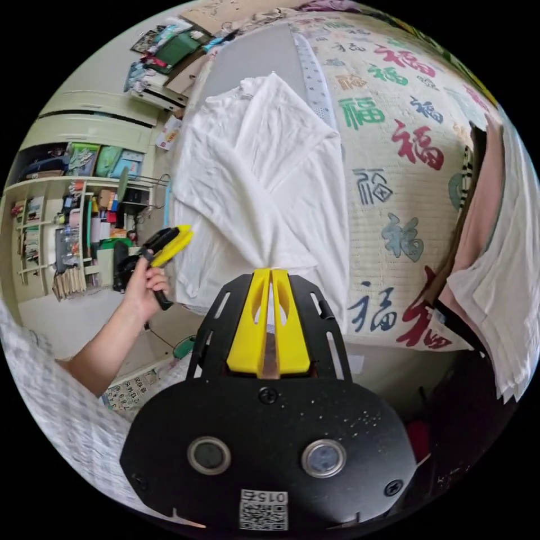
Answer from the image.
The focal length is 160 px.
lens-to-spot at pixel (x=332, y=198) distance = 28.0 centimetres
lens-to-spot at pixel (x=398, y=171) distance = 21.6 centimetres
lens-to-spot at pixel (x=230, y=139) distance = 35.9 centimetres
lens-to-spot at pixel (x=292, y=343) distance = 6.8 centimetres
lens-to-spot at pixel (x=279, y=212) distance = 32.8 centimetres
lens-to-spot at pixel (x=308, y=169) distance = 28.6 centimetres
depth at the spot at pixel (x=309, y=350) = 6.5 centimetres
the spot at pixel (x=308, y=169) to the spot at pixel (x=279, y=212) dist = 11.5 centimetres
